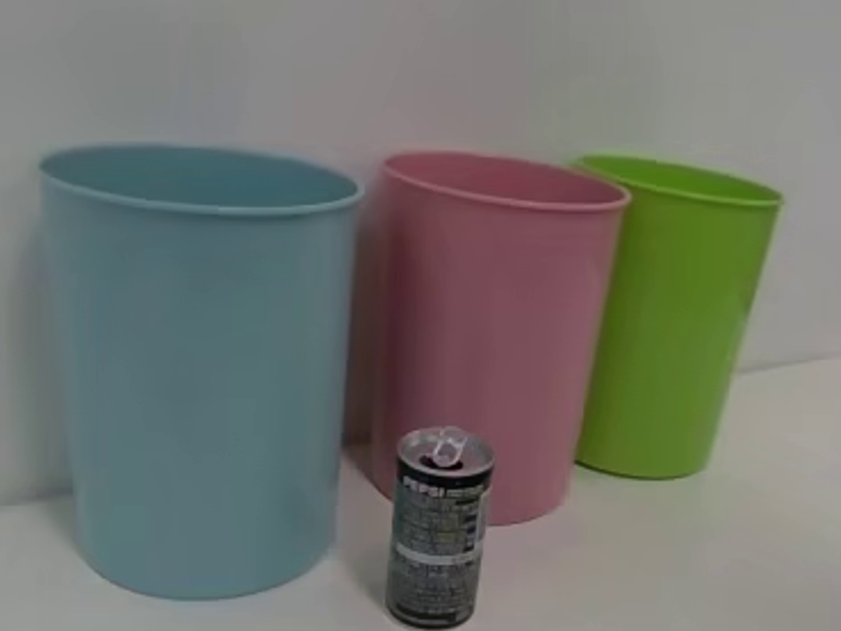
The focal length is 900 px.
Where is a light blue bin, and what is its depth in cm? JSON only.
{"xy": [203, 338], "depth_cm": 43.1}
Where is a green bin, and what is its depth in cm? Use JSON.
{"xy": [689, 263], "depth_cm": 62.2}
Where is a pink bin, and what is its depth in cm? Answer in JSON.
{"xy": [495, 304], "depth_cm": 54.0}
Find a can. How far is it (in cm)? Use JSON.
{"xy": [443, 490], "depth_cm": 46.4}
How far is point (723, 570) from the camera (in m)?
0.591
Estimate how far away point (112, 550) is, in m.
0.493
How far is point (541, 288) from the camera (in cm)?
54.1
